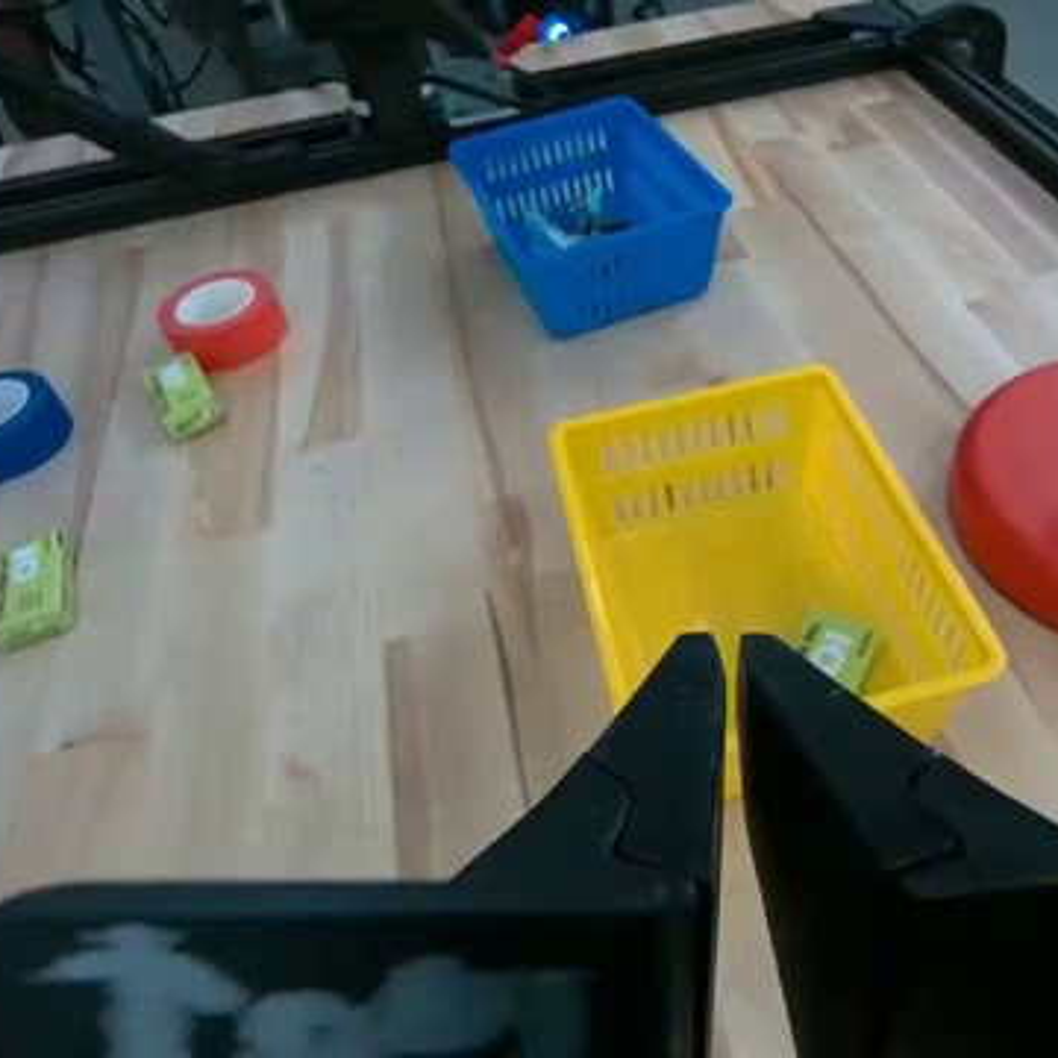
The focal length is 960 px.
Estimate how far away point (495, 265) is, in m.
0.544
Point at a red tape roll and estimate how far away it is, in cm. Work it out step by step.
Pixel: (221, 318)
Endpoints: (173, 345), (273, 295)
Size in the image = √((273 - 173)² + (345 - 295)²) = 112 px
Real size ≈ 5.6 cm
Depth = focal length × real size / size in the image = 960 × 5.6 / 112 = 48.0 cm
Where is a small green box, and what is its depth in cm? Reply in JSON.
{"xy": [30, 606], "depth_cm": 38.2}
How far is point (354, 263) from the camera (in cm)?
56.1
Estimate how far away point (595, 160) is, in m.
0.557
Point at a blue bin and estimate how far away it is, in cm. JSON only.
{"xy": [598, 148], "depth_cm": 55.4}
